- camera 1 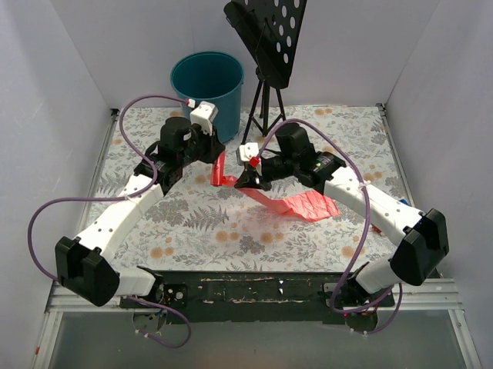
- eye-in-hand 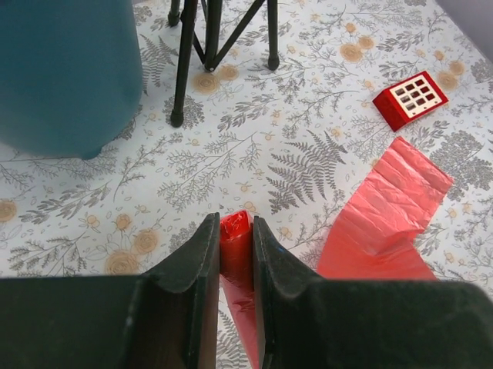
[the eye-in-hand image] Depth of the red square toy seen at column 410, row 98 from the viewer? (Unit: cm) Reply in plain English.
The depth is 46.8 cm.
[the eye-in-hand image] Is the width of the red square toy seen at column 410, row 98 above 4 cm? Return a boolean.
True
